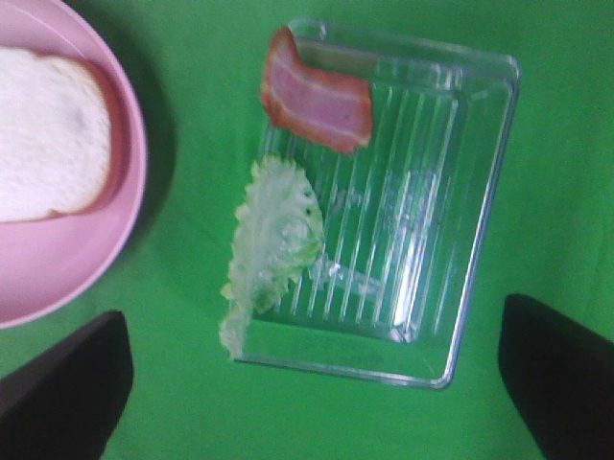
Query: Treating the picture as a map oriented with north at the top, which is further south: the lettuce or the bacon strip?
Result: the lettuce
Query: If you scatter-plot the objects' pixel coordinates on matplotlib's default y-up axes without inverting them, which of the lettuce or the bacon strip is plotted higher?
Result: the lettuce
